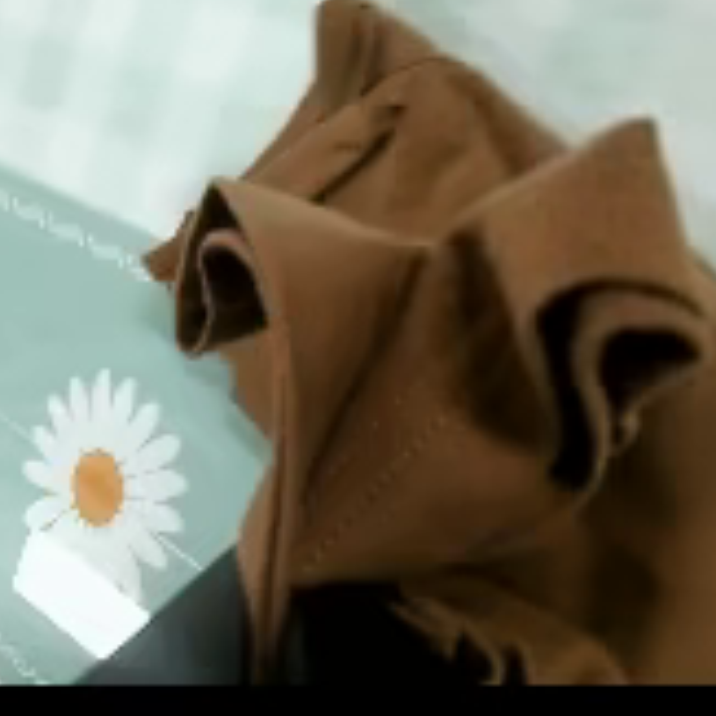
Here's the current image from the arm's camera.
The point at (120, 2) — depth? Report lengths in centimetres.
Close to 53.9 cm.
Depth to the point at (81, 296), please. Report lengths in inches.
It's roughly 21.4 in from the lens.
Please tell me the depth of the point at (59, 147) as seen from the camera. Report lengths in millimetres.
That's 562 mm.
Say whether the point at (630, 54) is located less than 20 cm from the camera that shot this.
no
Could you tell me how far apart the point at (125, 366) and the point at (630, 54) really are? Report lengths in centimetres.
About 28.5 cm, straight-line.
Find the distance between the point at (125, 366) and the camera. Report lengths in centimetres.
Approximately 52.0 cm.
